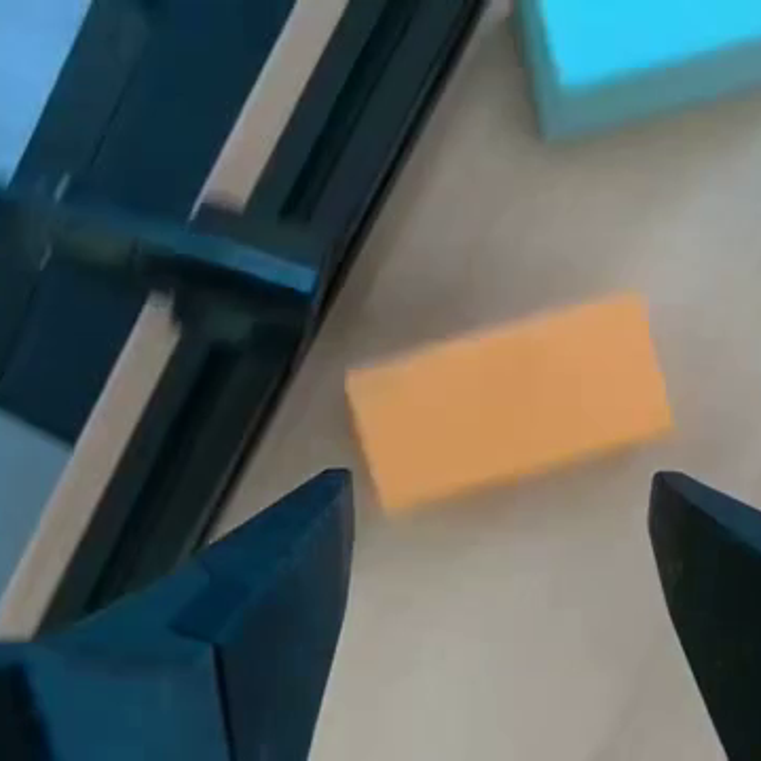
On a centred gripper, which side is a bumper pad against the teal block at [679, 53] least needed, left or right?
left
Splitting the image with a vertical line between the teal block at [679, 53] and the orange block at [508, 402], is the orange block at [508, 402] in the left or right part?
left
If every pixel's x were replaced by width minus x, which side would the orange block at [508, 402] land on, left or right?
left
